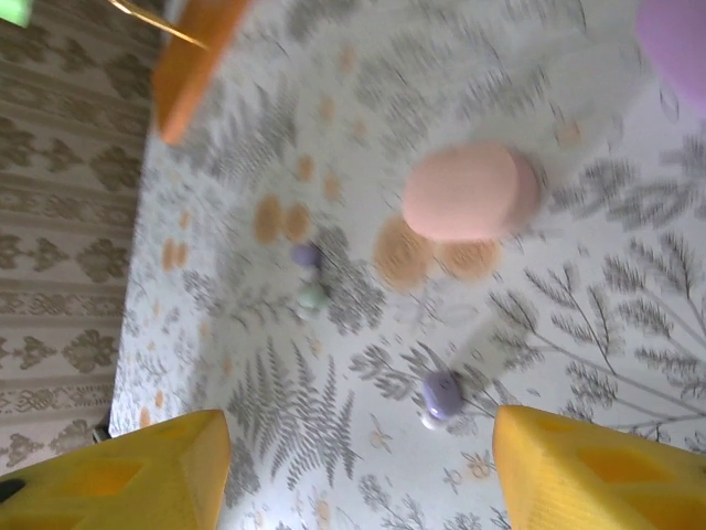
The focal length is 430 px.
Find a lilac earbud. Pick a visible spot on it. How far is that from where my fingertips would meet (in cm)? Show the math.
Where the fingertips would meet: at (361, 428), depth: about 9.3 cm
Lilac earbud: at (439, 389), depth: about 19.6 cm
Ahead = object depth - fingertip depth = 19.6 - 9.3 = 10.3 cm
Right of the fingertips: about 3.7 cm
Down from the fingertips: about 2.1 cm
Distance = sqrt(ahead^2 + right^2 + down^2) = sqrt(10.3^2 + 3.7^2 + 2.1^2) = 11.1 cm
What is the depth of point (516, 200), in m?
0.17
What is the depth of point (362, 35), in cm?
27.9
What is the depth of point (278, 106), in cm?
34.9
